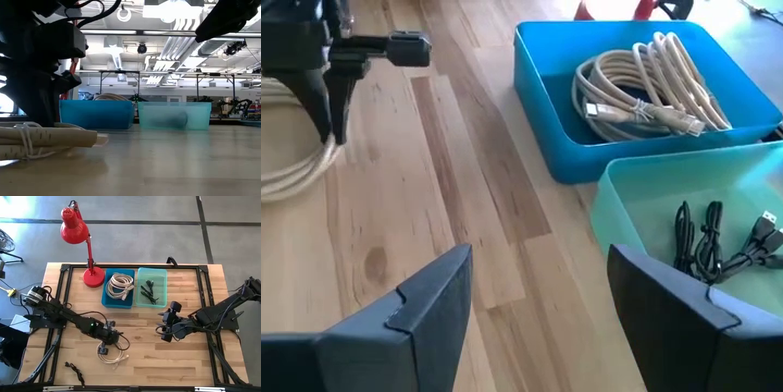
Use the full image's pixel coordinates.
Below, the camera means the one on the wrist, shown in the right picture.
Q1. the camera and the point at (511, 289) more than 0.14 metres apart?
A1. yes

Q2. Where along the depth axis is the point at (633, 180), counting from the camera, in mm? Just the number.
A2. 324

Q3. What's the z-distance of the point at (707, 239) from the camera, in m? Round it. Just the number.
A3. 0.33

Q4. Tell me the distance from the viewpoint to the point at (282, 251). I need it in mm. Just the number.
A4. 270

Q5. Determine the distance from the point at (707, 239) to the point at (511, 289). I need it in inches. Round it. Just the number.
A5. 7

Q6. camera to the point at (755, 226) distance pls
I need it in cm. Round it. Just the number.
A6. 35

